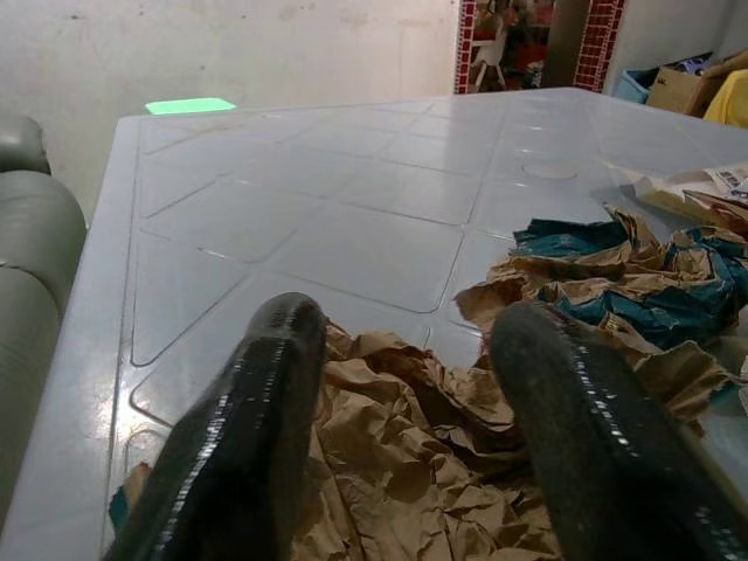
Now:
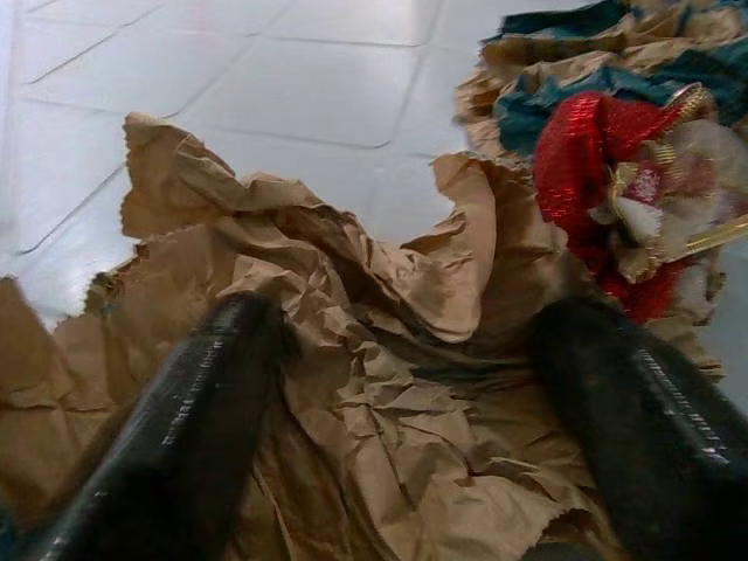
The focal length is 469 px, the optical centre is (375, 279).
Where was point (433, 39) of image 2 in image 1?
[472, 221]
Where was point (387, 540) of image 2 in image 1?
out of view
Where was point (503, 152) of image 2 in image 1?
hidden
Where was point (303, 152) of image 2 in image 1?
[366, 308]
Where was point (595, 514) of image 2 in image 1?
out of view
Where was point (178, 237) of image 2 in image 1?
hidden
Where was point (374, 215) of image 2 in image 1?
hidden
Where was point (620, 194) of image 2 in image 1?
hidden
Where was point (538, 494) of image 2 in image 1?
out of view
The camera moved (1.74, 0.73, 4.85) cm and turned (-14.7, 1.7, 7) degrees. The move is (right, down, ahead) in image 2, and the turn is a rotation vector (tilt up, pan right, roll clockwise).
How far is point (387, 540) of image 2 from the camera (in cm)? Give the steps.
Match in image 1: out of view, so can't triangulate
Estimated depth ≈ 7.5 cm
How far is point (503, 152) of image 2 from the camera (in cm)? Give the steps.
Match in image 1: hidden, so can't triangulate
Estimated depth ≈ 16.3 cm
